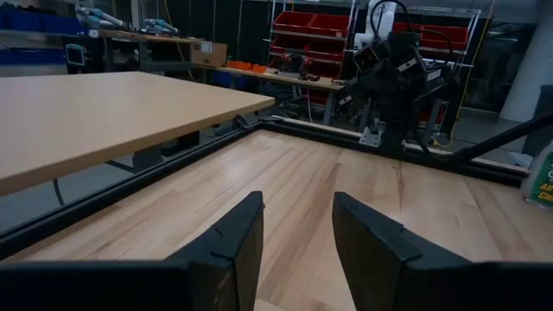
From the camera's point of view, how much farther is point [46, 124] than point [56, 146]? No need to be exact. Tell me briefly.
Around 0.1 m deeper.

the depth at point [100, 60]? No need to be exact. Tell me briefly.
It's 3.4 m away.

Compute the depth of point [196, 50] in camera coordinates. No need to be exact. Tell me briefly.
Its depth is about 3.1 m.

